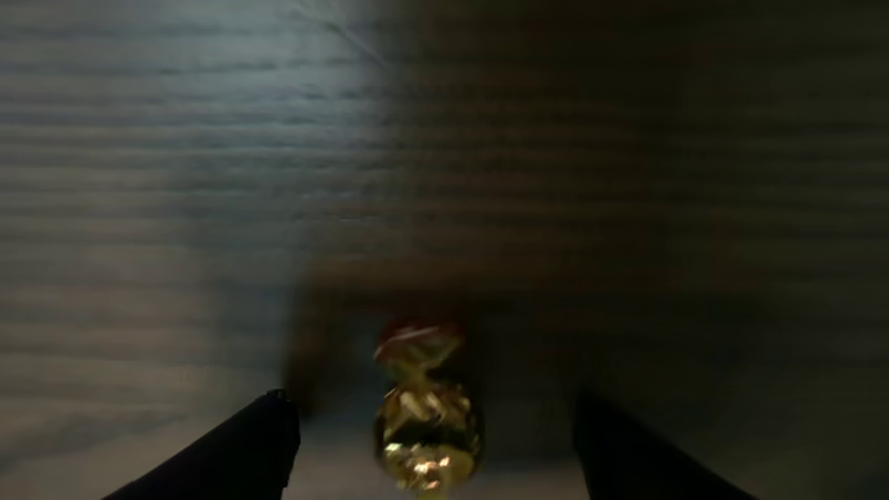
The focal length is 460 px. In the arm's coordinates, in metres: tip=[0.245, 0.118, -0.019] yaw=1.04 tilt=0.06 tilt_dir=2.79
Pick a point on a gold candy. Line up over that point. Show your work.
Gold candy: pixel (425, 424)
Where the gripper would land: (443, 394)
Error right in the picture ≈ -0.003 m
Error up in the picture ≈ 0.004 m
Picture right, in the arm's axes = (cos(yaw), sin(yaw)) = (cos(1.04), sin(1.04)) = (0.506, 0.862)
Picture up, in the arm's axes = (-sin(yaw), cos(yaw)) = (-0.862, 0.506)
Move = error right × picture right + error up × picture up = -0.003 × (0.506, 0.862) + 0.004 × (-0.862, 0.506) = (-0.005, -0.001) m
Goal = tip + move = (0.245, 0.118) + (-0.005, -0.001) = (0.240, 0.117) m
Length of the move = √((-0.005)² + (-0.001)²) = 0.005 m
Lined up already (within 0.02 m)? 0.005 < 0.02, so yes
